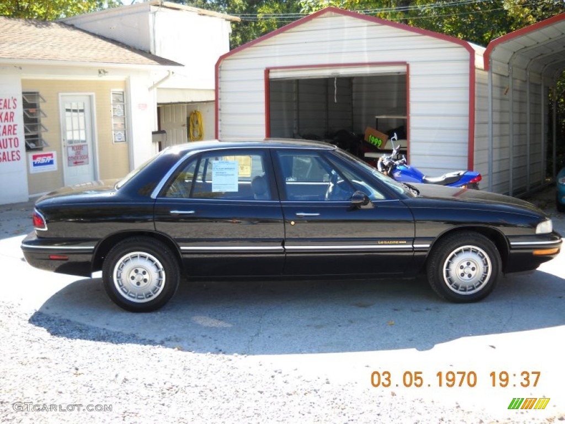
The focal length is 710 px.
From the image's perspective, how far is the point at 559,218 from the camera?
11.4m

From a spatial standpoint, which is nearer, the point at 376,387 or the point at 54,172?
the point at 376,387

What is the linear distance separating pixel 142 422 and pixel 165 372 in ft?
2.66

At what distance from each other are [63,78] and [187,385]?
35.5ft

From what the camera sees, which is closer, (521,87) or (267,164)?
(267,164)

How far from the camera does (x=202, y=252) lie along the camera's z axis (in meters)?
6.34

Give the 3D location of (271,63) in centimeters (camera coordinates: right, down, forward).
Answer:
(-21, -274, 1314)

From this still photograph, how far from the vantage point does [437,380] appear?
4.90 meters

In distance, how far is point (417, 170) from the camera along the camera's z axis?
11.1 metres

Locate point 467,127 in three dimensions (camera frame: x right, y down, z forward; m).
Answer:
(2.98, -1.37, 11.48)

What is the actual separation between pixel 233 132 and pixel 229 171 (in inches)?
295

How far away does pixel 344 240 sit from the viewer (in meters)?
6.36

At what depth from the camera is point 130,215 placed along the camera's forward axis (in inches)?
247

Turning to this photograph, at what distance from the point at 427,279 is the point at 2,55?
9.18 m

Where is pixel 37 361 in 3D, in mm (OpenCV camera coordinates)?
(-1820, 1110, 5293)

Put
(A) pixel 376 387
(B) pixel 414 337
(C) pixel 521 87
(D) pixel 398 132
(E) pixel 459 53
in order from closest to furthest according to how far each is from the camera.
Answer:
(A) pixel 376 387
(B) pixel 414 337
(E) pixel 459 53
(C) pixel 521 87
(D) pixel 398 132

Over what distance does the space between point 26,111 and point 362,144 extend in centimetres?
779

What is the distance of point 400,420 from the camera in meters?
4.31

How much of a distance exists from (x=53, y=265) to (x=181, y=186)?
4.42ft

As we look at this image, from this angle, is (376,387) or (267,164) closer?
(376,387)

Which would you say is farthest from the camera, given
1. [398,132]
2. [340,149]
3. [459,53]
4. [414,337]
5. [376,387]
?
[398,132]

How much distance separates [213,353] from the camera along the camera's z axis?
546cm

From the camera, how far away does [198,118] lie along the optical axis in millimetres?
20750
